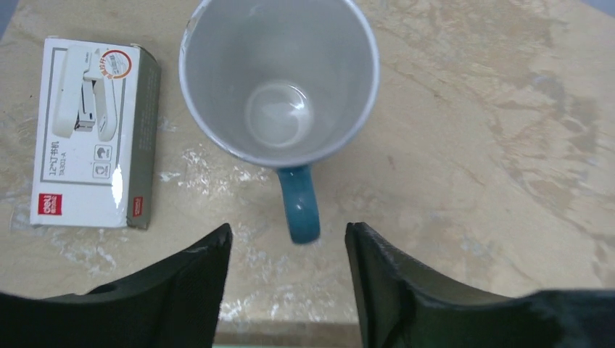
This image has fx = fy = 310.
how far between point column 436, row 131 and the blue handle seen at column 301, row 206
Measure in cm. 15.0
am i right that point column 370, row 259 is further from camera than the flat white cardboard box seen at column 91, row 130 No.
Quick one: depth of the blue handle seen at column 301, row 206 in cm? 14.5
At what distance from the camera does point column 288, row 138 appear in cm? 22.8
